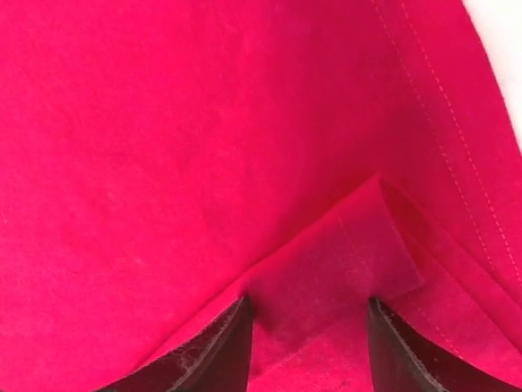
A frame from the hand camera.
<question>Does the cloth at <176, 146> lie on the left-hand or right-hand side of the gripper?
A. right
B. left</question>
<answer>B.</answer>
